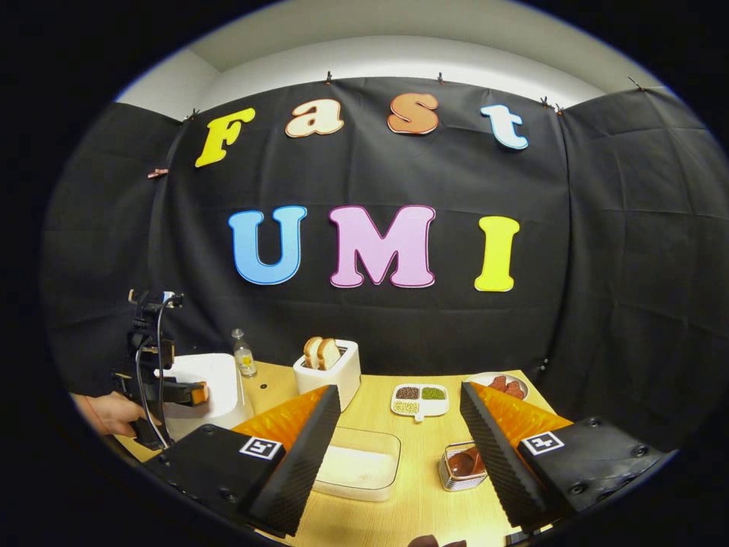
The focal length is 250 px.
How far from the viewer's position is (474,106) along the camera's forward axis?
27.63 inches

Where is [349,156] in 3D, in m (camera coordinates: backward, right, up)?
(-0.796, -0.067, 0.482)

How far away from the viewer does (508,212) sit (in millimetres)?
748

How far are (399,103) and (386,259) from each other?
28.61 inches

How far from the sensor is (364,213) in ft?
2.657

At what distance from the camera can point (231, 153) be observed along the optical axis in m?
0.781

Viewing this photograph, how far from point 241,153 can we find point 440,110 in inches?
32.39

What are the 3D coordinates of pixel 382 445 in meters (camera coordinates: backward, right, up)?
(-0.410, 0.023, -0.430)

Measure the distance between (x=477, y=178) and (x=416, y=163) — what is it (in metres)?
0.229

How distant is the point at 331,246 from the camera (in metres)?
0.838

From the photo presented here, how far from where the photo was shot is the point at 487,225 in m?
0.763

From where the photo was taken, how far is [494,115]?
695mm

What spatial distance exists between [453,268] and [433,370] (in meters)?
0.447

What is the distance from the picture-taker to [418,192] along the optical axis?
78.1 cm

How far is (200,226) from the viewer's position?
0.802m

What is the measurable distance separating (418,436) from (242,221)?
96.5 cm

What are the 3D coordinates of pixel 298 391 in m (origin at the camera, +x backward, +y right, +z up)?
(-0.658, -0.220, -0.412)

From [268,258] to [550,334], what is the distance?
1204 mm
